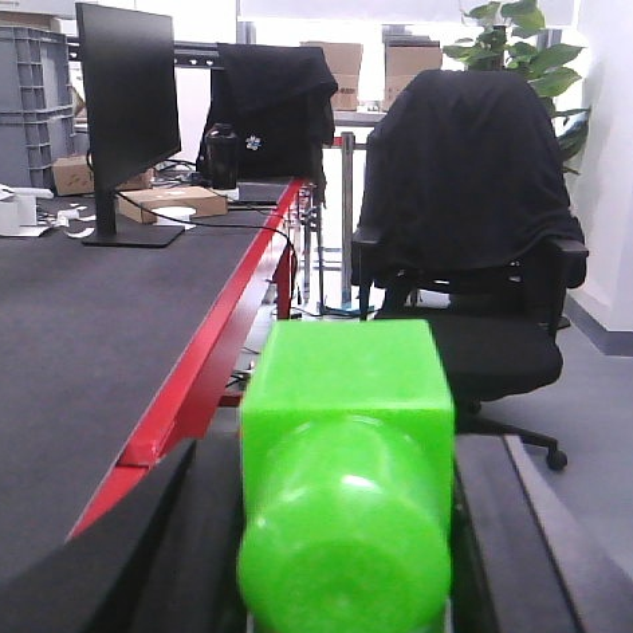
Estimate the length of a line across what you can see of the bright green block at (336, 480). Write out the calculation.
Real size ≈ 2.9 cm
Opposite edges: (242, 479), (453, 483)
Size in the image = √((453 − 242)² + (483 − 479)²) = 211 px
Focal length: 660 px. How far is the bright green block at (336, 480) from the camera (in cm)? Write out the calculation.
Depth = focal length × real size / size in the image = 660 × 2.9 / 211 = 9.1 cm
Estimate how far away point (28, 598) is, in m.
0.071
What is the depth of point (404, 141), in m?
1.928
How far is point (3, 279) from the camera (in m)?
1.157
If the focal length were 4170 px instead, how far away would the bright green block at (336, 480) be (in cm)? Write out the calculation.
Depth = focal length × real size / size in the image = 4170 × 2.9 / 211 = 57.3 cm
